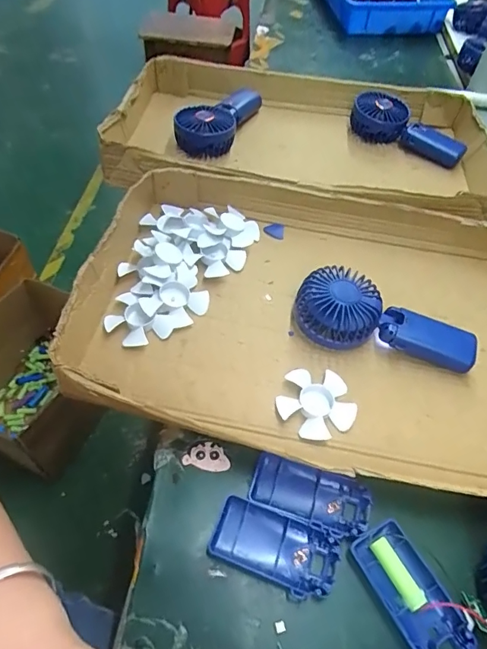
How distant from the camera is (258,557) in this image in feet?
1.08

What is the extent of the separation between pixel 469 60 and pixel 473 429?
73.4cm

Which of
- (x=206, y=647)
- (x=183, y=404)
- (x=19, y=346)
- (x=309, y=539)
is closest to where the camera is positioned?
(x=206, y=647)

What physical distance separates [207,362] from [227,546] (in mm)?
164

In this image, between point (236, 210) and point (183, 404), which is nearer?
point (183, 404)

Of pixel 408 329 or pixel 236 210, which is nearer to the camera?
pixel 408 329

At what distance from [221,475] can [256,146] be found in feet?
1.68

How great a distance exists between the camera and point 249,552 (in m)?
0.33

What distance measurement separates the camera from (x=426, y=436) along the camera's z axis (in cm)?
39.6

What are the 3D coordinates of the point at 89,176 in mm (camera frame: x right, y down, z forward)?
(-653, -628, 1838)

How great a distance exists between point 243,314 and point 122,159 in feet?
0.87

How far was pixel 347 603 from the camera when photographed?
1.043 ft

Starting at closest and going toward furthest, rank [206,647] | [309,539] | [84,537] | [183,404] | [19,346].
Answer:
[206,647] → [309,539] → [183,404] → [84,537] → [19,346]

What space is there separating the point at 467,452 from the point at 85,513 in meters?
0.90

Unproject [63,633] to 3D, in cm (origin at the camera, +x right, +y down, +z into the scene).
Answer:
(-9.2, 15.9, 22.2)

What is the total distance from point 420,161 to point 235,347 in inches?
18.00

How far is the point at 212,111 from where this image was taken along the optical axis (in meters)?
0.63

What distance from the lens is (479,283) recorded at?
511 millimetres

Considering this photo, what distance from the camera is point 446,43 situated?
968 millimetres

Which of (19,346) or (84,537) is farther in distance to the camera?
(19,346)

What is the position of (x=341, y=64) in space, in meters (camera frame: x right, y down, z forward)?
(0.200, -0.529, 0.881)

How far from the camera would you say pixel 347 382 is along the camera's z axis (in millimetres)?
422

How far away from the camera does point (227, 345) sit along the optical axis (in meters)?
0.44
